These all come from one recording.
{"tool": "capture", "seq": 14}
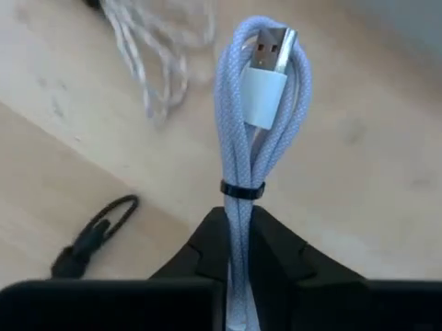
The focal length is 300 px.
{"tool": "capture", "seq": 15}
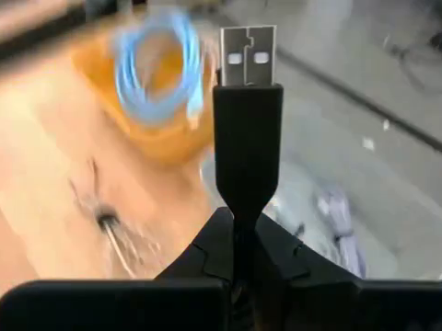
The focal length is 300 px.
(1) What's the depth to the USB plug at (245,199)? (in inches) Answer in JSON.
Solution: {"answer_in": 3.2}
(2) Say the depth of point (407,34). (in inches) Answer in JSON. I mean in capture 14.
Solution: {"answer_in": 7.5}
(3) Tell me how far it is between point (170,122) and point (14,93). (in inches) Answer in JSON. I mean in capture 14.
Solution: {"answer_in": 3.9}
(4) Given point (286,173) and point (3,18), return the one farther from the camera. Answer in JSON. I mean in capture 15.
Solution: {"answer": "point (3,18)"}
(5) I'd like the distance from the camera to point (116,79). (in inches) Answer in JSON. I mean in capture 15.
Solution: {"answer_in": 14.6}
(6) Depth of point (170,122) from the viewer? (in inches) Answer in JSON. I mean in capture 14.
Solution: {"answer_in": 7.1}
